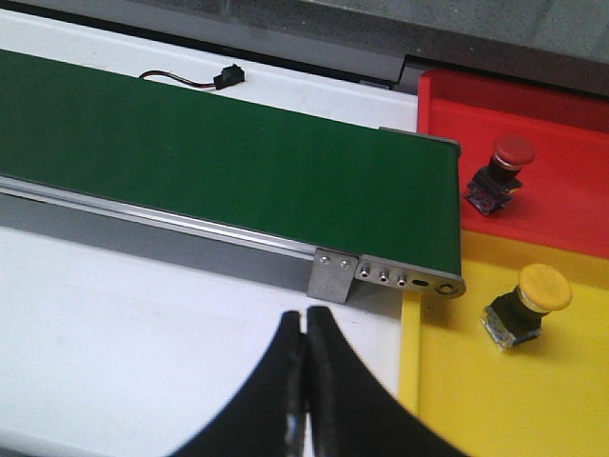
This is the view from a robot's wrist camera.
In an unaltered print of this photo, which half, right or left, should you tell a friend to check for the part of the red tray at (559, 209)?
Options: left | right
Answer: right
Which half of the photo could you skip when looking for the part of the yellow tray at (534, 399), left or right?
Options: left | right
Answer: left
